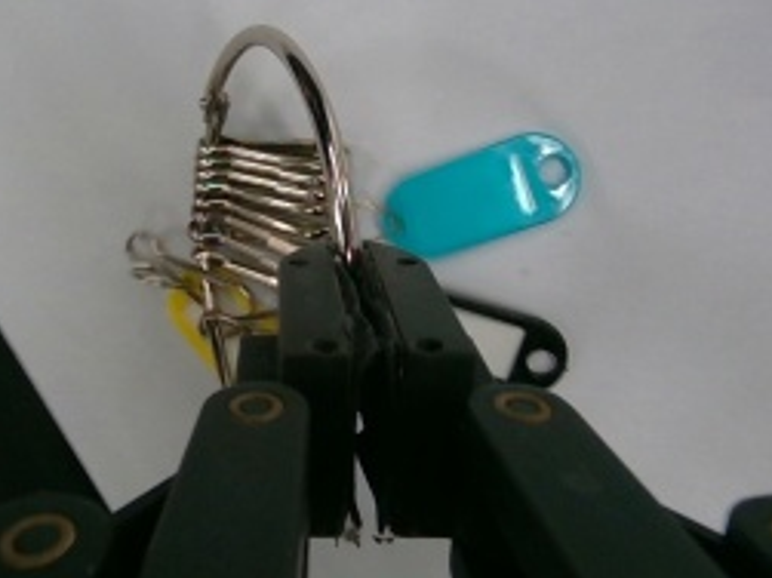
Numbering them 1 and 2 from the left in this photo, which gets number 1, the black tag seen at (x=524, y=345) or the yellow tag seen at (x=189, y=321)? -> The yellow tag.
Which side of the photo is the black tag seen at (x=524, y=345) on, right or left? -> Right.
